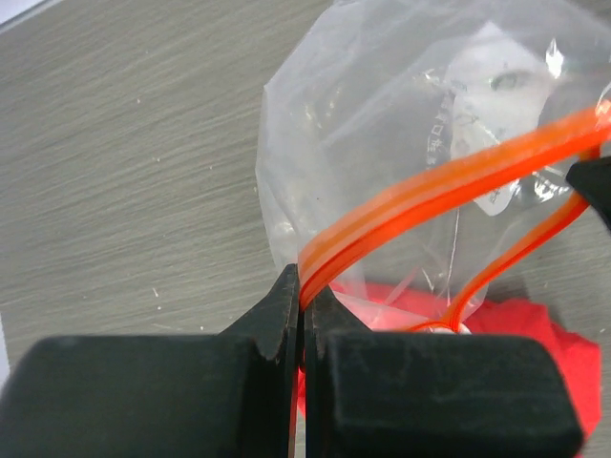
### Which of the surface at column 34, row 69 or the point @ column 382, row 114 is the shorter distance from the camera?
the point @ column 382, row 114

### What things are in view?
Dark gripper fingers, orange strip, clear plastic, red item, wood-grain surface

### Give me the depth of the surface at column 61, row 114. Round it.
~45cm

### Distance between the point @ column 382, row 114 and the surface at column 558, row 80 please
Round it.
~14cm

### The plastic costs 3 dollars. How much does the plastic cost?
The plastic costs 3 dollars.

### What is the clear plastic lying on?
A greyish wood-grain surface

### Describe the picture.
A dark gripper with an orange strip between its fingers is over a wood-grain surface, with clear plastic and something red lying below.

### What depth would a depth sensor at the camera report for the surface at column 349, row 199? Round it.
~33cm

